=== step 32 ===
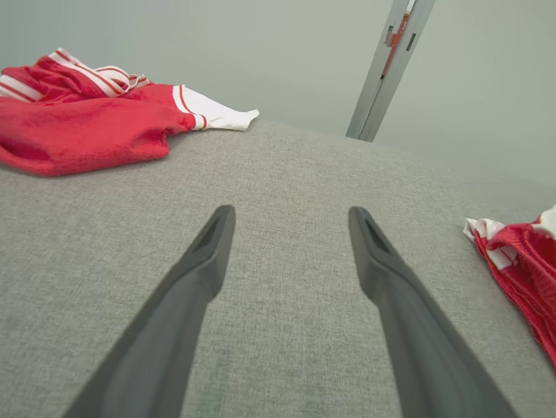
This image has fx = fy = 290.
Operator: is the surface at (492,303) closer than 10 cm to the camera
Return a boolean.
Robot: False
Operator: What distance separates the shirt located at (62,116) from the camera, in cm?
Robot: Roughly 23.2 cm from the viewpoint.
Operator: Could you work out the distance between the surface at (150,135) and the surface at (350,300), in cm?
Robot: Just about 22.2 cm.
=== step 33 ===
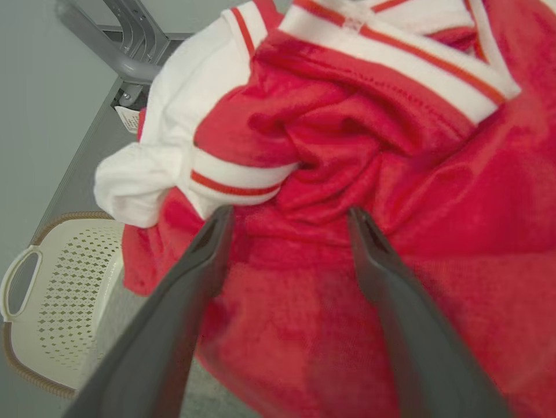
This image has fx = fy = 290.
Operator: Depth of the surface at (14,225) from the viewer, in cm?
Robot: Maybe 51.0 cm.
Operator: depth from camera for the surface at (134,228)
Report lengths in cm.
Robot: The camera is 16.2 cm from the surface at (134,228).
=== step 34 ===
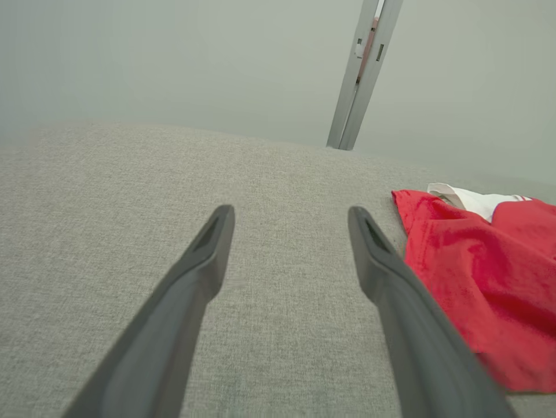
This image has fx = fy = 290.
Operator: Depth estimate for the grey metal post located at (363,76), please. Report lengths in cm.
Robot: Its depth is about 64.8 cm.
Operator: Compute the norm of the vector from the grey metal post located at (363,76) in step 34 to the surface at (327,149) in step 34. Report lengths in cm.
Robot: I get 32.7 cm.
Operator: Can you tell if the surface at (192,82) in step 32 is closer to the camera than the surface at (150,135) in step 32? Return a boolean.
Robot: False
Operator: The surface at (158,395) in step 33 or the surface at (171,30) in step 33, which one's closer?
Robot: The surface at (158,395) in step 33 is the nearer one.
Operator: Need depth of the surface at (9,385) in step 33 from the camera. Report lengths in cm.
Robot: About 53.2 cm.
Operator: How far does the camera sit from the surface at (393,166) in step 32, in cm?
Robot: That's 35.6 cm.
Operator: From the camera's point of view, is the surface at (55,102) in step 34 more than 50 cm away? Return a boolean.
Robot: True
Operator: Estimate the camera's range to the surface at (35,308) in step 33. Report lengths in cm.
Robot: Around 46.2 cm.
